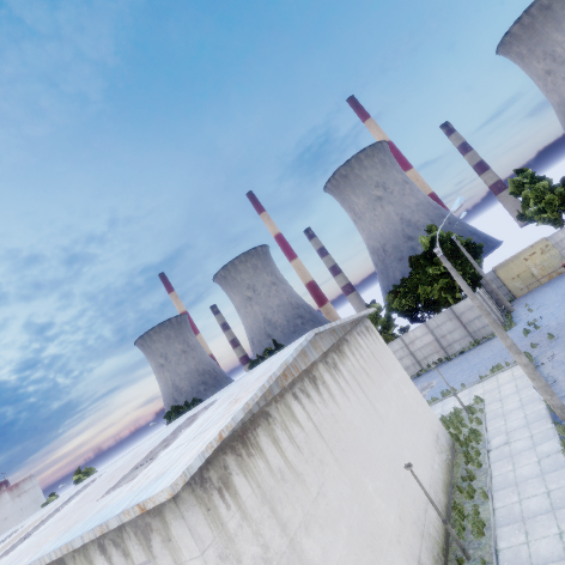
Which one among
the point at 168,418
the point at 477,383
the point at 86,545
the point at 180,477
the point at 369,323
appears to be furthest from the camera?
the point at 168,418

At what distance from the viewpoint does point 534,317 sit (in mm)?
32106

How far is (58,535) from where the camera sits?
35.2 ft

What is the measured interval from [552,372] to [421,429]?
346 inches

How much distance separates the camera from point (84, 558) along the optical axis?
30.7 feet

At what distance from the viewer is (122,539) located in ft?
28.4

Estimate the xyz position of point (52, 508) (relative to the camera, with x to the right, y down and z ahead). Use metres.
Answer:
(-11.60, 11.26, 20.01)

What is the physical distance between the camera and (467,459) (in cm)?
1888

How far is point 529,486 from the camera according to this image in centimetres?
1501

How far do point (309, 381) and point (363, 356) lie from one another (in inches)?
222

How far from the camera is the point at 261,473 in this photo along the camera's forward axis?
9947 mm

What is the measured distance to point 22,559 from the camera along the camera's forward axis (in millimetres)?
11102

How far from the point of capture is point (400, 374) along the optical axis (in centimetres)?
2118

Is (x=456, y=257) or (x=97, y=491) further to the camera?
(x=456, y=257)

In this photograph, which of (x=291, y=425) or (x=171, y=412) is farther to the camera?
(x=171, y=412)

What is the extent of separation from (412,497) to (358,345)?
651 cm

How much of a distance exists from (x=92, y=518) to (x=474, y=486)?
49.0ft

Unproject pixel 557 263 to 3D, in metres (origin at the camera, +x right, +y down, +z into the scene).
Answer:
(27.62, -1.96, 39.22)

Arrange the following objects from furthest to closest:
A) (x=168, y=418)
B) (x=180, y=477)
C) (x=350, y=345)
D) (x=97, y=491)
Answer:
1. (x=168, y=418)
2. (x=350, y=345)
3. (x=97, y=491)
4. (x=180, y=477)

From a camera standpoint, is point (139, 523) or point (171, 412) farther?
point (171, 412)

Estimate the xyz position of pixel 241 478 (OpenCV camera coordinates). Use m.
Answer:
(-0.98, 4.56, 9.39)

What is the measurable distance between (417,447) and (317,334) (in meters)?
6.84

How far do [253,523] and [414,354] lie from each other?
32.1m
